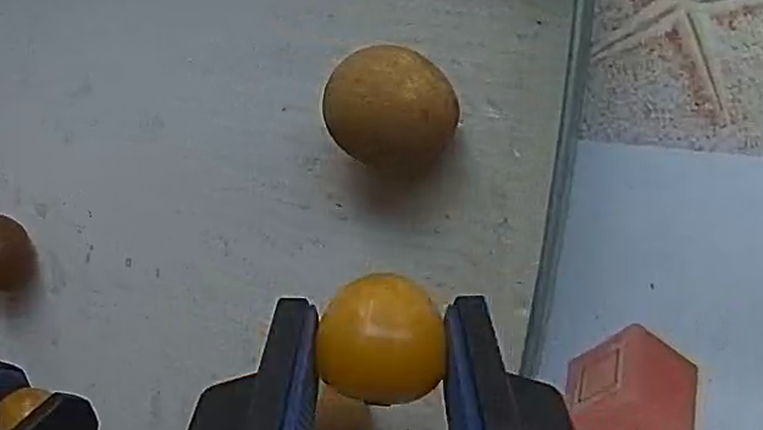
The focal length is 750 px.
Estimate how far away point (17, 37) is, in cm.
22.1
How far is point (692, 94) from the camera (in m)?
0.153
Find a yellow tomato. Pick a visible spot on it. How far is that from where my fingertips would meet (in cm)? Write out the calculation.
Where the fingertips would meet: pixel (382, 341), depth: about 12.9 cm
Yellow tomato: pixel (377, 345), depth: about 10.5 cm
Forward = object depth - fingertip depth = 10.5 - 12.9 = -2.4 cm
Right of the fingertips: about -0.1 cm
Down from the fingertips: about -0.6 cm
Total distance = sqrt(forward^2 + right^2 + down^2) = sqrt((-2.4)^2 + (-0.1)^2 + (-0.6)^2) = 2.5 cm
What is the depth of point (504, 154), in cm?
16.5
